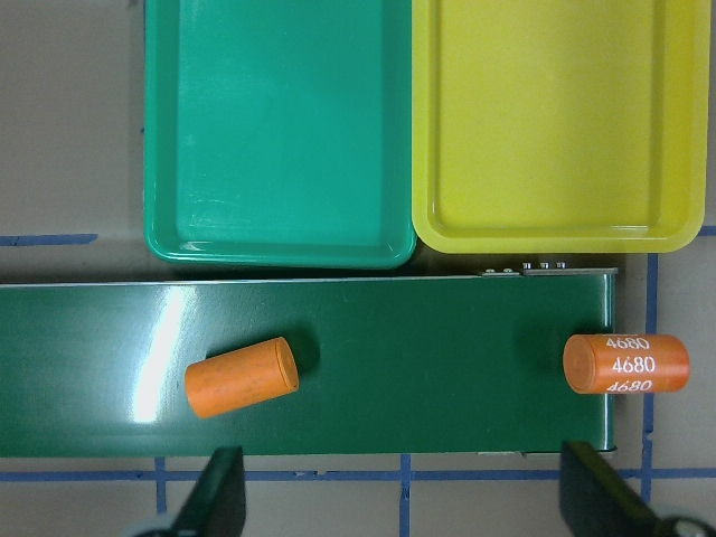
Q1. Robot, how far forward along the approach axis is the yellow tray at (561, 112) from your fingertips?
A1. approx. 13.8 in

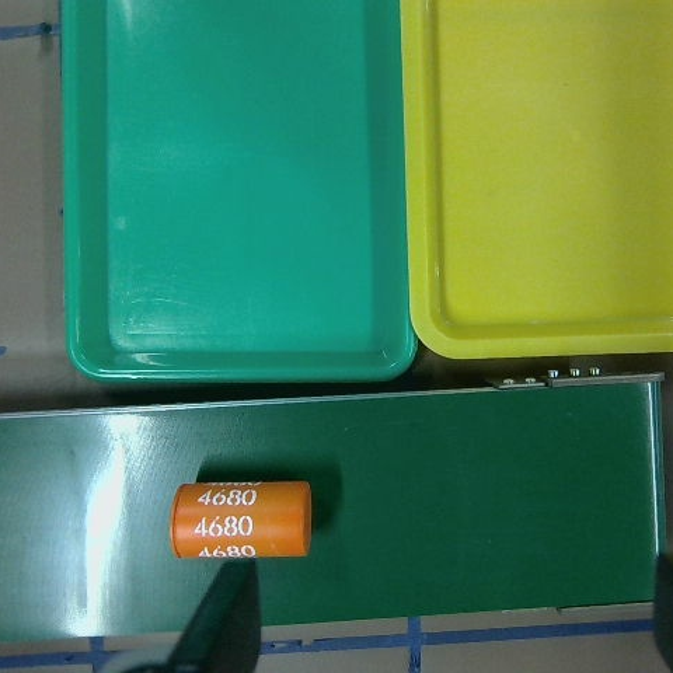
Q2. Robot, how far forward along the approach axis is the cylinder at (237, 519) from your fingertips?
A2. approx. 9.7 in

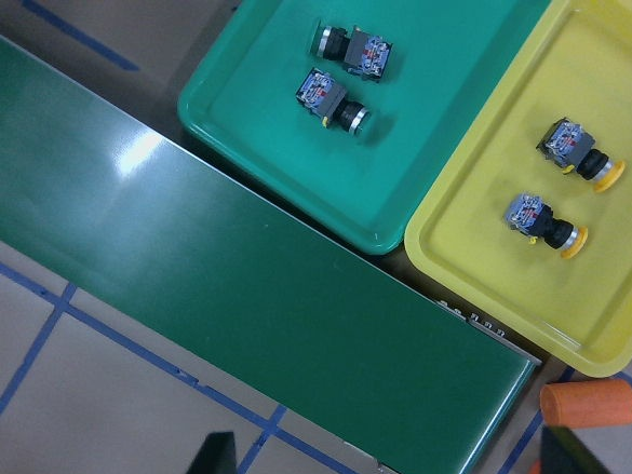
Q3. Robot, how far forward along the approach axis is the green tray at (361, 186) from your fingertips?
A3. approx. 14.2 in

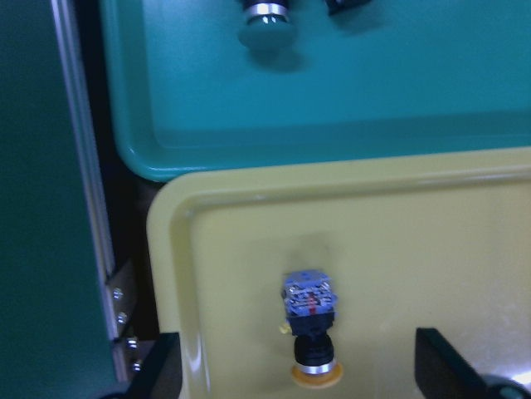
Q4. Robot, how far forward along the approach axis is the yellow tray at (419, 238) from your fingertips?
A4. approx. 5.4 in

